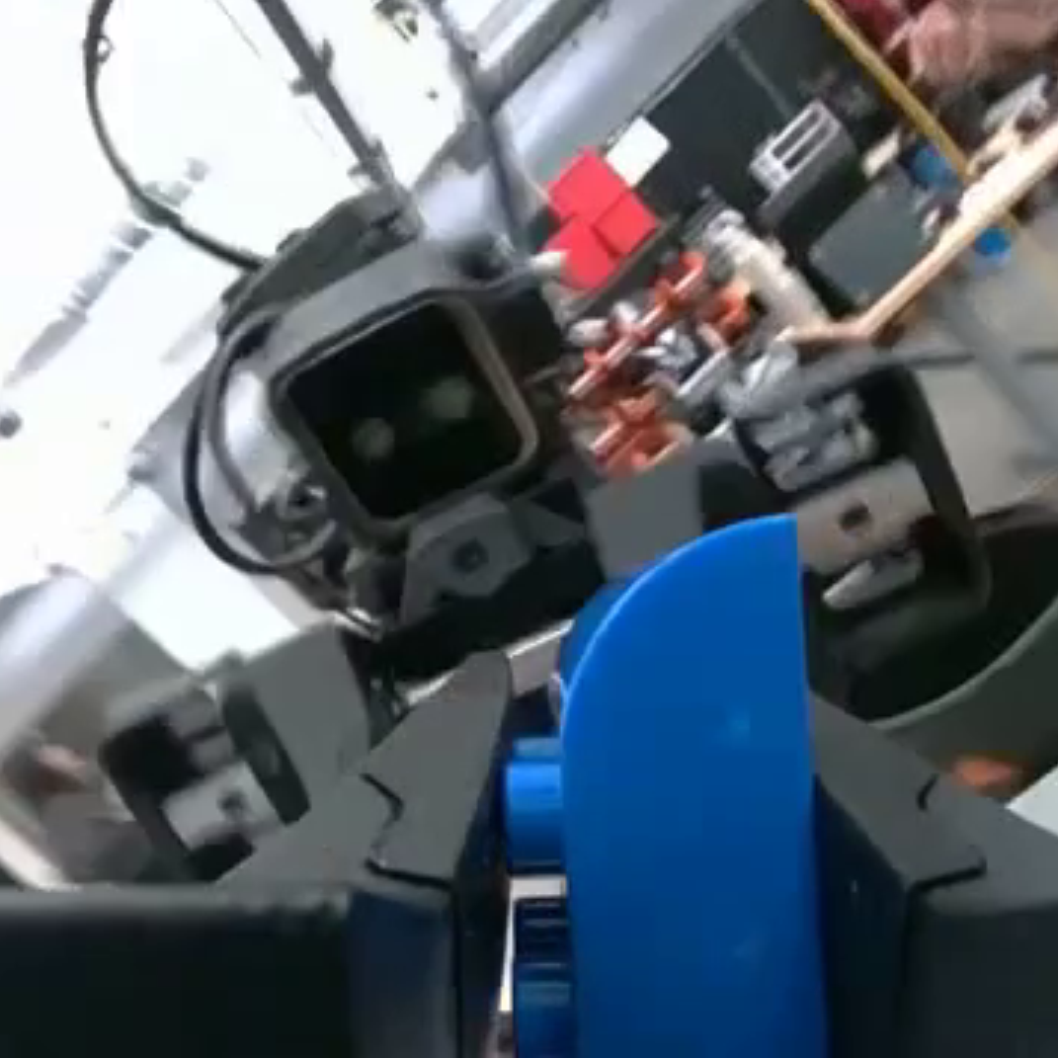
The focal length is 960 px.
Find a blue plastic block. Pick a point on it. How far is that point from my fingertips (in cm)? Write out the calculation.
Where the fingertips would meet: at (609, 693), depth ≈ 10.9 cm
Blue plastic block: at (686, 691), depth ≈ 7.3 cm
Forward = object depth - fingertip depth = 7.3 - 10.9 = -3.6 cm
Right of the fingertips ≈ 0.2 cm
Down from the fingertips ≈ -0.6 cm
Total distance = √(forward² + right² + down²) = √((-3.6)² + 0.2² + (-0.6)²) = 3.7 cm
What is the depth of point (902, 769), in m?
0.074
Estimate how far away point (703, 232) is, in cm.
235.2
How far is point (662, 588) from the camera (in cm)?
7.5
